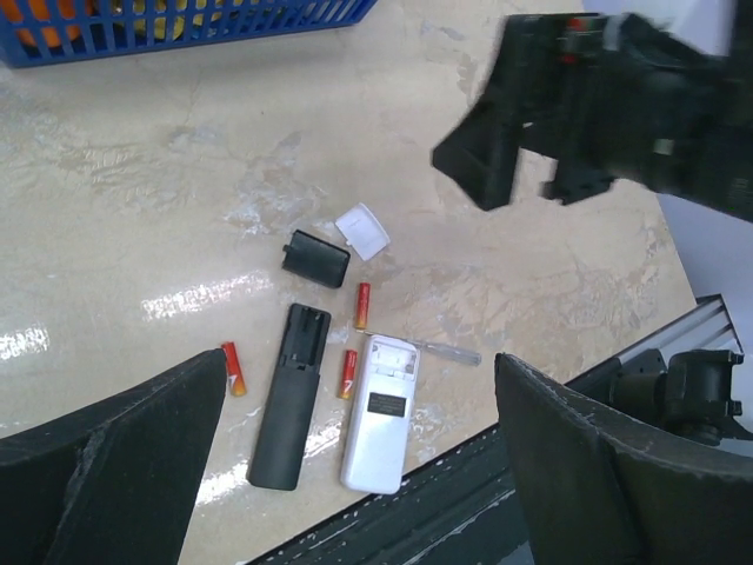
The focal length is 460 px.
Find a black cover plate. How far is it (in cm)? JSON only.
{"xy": [317, 258], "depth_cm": 41.1}
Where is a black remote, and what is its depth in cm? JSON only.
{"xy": [288, 396], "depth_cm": 37.5}
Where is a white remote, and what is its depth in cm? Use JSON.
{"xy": [380, 412], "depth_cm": 40.2}
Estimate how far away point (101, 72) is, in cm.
37.1
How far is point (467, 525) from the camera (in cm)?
42.8
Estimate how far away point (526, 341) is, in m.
0.516
